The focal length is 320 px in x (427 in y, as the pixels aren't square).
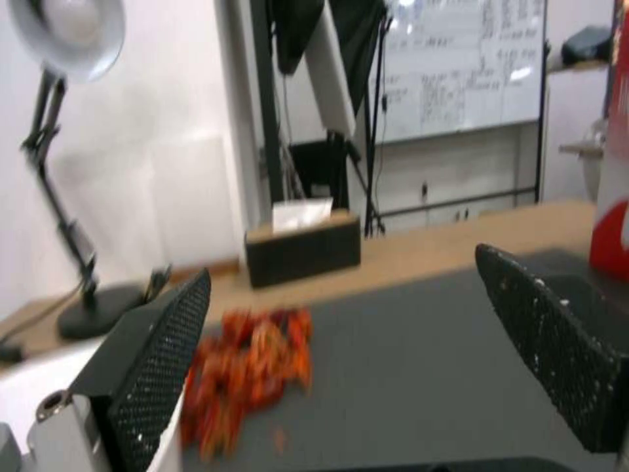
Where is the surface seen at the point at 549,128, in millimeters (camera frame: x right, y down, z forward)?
(2062, -720, 2751)

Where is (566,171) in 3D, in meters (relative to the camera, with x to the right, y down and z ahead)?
(2.297, -0.454, 2.857)

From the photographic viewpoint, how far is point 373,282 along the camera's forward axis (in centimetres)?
59.8

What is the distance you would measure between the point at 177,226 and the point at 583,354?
2.412ft

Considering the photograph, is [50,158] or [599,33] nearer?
[50,158]

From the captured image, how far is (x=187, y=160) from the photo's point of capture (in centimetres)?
69.1

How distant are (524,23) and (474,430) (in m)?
3.07

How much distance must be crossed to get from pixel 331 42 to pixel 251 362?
0.99m

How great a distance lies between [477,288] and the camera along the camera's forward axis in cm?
52.4

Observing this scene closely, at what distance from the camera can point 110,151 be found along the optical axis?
26.58 inches

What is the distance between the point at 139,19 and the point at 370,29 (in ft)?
2.87

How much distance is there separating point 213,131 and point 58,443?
0.69 metres

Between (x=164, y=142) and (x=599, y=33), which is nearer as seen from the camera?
(x=164, y=142)

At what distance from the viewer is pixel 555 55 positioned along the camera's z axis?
8.779ft

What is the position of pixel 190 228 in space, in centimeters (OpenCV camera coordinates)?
(-27.4, -1.6, 71.2)

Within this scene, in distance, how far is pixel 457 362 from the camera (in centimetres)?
38.4

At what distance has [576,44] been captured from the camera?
101.60 inches

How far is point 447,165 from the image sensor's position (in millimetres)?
3029

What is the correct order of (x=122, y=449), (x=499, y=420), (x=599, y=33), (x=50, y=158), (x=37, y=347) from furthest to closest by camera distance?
(x=599, y=33) → (x=50, y=158) → (x=37, y=347) → (x=499, y=420) → (x=122, y=449)

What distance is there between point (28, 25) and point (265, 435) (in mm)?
441

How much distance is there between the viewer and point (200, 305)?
0.11m

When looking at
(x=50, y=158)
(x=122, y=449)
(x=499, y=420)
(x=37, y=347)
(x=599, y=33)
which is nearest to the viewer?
(x=122, y=449)

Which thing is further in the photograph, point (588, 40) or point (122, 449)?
point (588, 40)
